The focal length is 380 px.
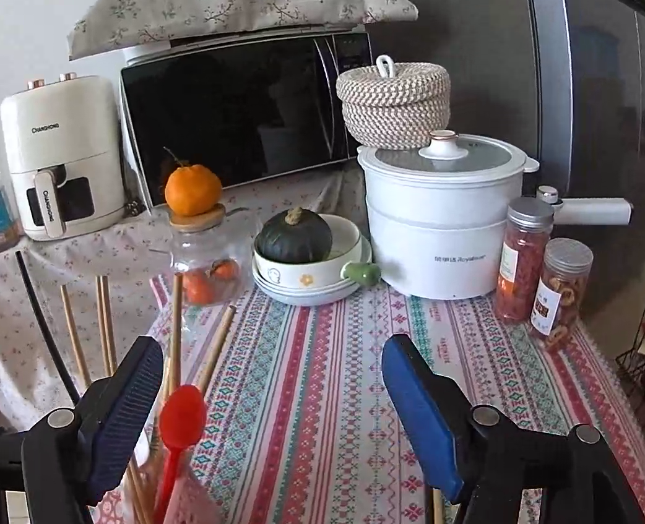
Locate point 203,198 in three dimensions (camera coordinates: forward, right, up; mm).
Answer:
(491, -159, 85)

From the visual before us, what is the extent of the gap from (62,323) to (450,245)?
686 millimetres

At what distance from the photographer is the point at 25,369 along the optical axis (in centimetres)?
55.2

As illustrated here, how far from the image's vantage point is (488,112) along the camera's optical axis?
0.639 m

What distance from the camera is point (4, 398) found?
22.22 inches

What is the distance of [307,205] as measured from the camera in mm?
741

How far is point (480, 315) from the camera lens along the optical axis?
457mm

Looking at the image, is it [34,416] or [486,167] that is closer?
[486,167]

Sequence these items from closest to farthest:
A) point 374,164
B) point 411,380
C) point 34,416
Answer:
point 411,380 → point 374,164 → point 34,416

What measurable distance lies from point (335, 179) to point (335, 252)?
272 mm

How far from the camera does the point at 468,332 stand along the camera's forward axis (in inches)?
17.01

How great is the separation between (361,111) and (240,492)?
1.515 feet

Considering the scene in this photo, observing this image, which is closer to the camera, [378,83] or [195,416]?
[195,416]

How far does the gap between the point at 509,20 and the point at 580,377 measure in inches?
21.84

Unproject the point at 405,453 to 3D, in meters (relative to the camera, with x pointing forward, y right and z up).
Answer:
(0.307, 0.078, -0.170)

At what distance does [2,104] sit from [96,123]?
0.652 ft

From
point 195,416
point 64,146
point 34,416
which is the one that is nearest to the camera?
point 195,416

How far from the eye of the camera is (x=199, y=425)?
0.180 meters

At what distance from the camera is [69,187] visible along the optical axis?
0.541 meters

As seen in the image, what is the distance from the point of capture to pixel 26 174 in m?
0.504

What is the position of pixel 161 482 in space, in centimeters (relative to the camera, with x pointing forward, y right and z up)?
(19.6, -9.6, -14.2)

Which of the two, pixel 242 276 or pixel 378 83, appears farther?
pixel 242 276

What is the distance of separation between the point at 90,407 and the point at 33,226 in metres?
0.674
